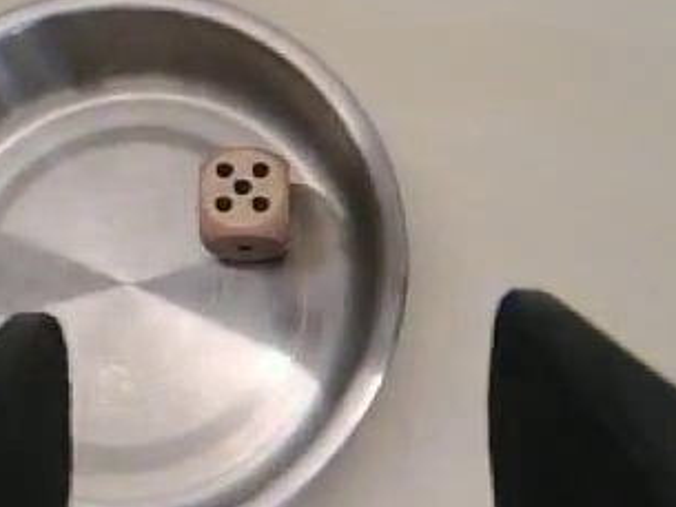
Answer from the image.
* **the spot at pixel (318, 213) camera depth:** 36 centimetres
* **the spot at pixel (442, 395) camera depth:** 35 centimetres
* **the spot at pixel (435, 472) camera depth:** 34 centimetres
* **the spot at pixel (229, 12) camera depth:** 34 centimetres
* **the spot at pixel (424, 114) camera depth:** 38 centimetres
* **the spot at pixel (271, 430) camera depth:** 34 centimetres
